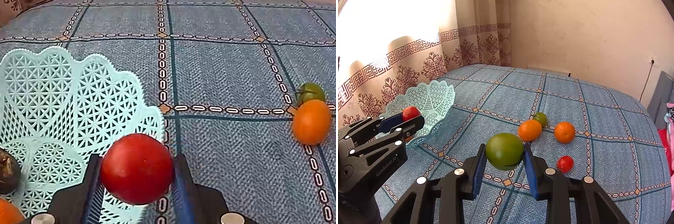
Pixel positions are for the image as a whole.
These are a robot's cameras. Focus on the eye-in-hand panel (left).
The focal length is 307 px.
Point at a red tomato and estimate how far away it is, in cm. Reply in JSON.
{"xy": [137, 169], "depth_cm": 10.7}
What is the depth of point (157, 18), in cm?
42.0
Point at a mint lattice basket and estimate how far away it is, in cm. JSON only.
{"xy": [49, 90], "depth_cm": 26.5}
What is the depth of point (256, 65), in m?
0.323
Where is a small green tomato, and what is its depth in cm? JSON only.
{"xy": [310, 92], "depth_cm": 25.3}
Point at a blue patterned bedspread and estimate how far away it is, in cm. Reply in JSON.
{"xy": [238, 70], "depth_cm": 31.7}
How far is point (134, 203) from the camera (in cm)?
11.1
